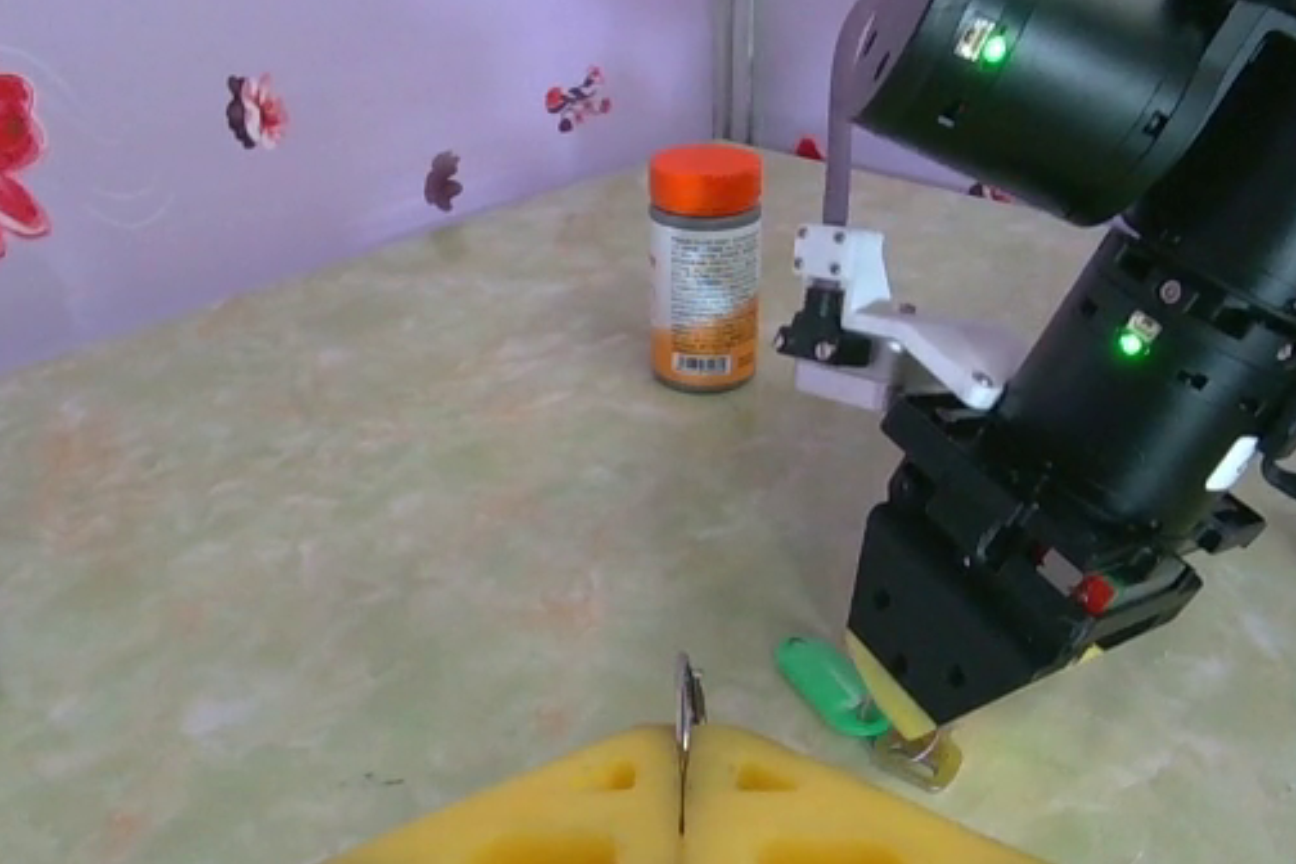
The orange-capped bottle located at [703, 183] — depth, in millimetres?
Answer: In this image, the depth of the orange-capped bottle located at [703, 183] is roughly 443mm.
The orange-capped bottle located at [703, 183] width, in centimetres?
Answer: To fit around the orange-capped bottle located at [703, 183], the fingers should spread 5.0cm.
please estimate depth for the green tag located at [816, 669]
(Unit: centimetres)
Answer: The depth of the green tag located at [816, 669] is 32.1cm.
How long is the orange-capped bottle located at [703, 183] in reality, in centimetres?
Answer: The maximum extent of the orange-capped bottle located at [703, 183] is roughly 11.6cm.
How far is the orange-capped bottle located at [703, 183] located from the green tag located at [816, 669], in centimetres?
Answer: The segment joining the orange-capped bottle located at [703, 183] and the green tag located at [816, 669] has a length of 22.0cm.
